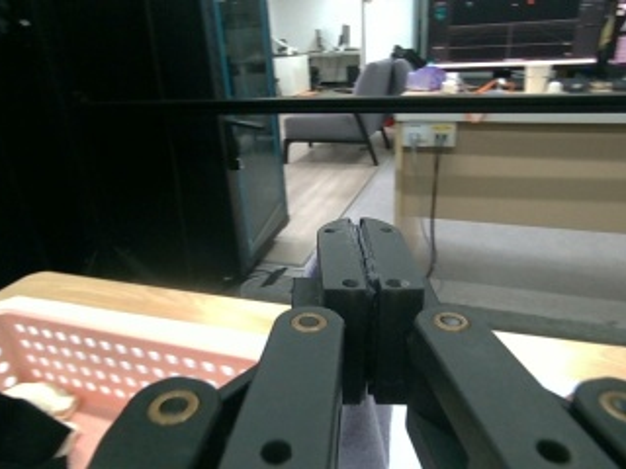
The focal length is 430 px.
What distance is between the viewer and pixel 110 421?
1.117 ft

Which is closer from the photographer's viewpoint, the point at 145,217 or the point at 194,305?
the point at 194,305

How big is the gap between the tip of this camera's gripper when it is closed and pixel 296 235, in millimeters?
2056

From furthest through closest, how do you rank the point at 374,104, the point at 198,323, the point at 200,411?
the point at 374,104, the point at 198,323, the point at 200,411

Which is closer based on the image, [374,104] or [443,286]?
[374,104]

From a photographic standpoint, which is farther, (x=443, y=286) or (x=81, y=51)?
(x=443, y=286)

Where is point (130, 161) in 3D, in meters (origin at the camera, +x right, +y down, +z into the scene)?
(-0.608, -0.245, 1.426)

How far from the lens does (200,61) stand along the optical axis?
4.267 ft

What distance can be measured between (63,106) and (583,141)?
5.168 feet

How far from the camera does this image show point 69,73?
4.361ft

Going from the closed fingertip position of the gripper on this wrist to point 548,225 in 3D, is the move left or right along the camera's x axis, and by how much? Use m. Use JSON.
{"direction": "right", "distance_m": 0.757}

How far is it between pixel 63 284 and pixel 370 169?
2.70 meters

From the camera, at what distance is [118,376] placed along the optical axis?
0.33 metres

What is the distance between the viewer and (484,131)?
1.30 m

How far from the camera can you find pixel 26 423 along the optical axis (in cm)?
29.9

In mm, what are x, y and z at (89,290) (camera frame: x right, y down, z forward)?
(-295, 74, 565)

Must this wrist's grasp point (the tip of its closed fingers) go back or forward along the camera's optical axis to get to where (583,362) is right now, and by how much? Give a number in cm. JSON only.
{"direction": "forward", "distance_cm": 27.2}

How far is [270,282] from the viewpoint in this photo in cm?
176.6

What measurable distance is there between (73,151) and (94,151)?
0.08m

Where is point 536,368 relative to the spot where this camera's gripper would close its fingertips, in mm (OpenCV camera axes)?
(193, 116, 269)

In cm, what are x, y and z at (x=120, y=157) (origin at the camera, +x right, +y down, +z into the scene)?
(-64.4, -25.9, 143.2)

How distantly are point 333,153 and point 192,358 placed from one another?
3.45 meters

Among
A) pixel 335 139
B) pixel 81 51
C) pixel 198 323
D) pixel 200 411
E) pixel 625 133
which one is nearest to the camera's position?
pixel 200 411

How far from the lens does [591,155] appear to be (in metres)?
1.23

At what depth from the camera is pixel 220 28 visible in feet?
4.50

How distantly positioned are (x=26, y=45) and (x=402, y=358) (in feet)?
5.23

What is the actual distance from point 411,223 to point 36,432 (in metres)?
1.42
